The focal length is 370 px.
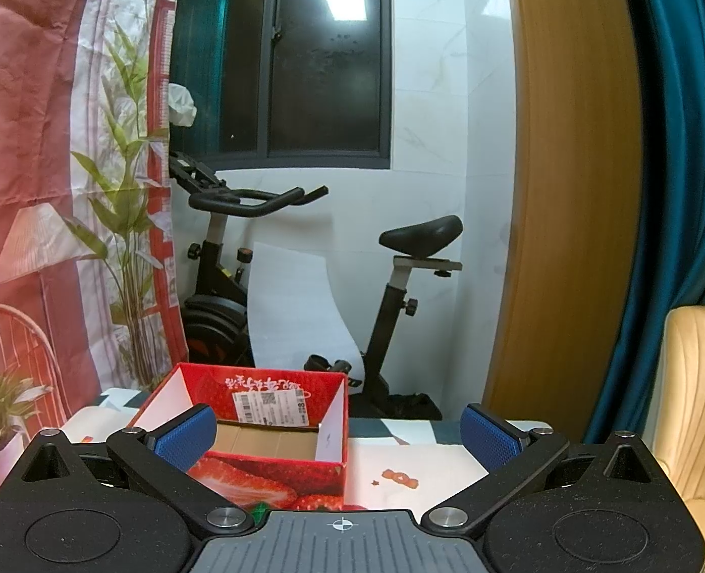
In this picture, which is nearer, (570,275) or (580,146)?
(580,146)

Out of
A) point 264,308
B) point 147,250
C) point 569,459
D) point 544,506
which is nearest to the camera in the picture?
point 544,506

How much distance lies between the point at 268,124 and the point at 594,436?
157.4cm

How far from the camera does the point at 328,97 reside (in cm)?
138.4

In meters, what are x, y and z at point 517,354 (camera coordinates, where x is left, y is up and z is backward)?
(-0.375, -0.147, -0.791)

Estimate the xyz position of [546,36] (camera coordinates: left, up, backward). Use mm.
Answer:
(-417, 546, -600)

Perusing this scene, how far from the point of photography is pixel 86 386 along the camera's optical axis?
2.144ft

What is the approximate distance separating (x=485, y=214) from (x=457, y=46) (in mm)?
687

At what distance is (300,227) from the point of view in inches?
53.89

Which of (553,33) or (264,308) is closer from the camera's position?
(553,33)

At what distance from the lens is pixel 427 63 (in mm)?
1176

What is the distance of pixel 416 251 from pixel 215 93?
1176mm

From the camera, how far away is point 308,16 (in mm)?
1300

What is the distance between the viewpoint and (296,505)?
0.426m

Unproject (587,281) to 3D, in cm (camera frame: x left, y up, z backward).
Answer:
(-52.8, 2.1, -73.3)

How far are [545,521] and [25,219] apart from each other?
0.754 meters

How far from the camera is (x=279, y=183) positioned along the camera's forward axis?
4.397ft

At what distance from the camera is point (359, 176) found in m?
1.311

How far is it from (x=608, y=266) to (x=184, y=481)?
2.972 feet

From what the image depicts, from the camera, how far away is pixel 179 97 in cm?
129.7

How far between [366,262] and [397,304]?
0.310m

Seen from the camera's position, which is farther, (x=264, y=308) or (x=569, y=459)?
(x=264, y=308)

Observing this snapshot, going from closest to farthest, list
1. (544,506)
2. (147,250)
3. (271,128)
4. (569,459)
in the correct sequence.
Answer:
(544,506) < (569,459) < (147,250) < (271,128)
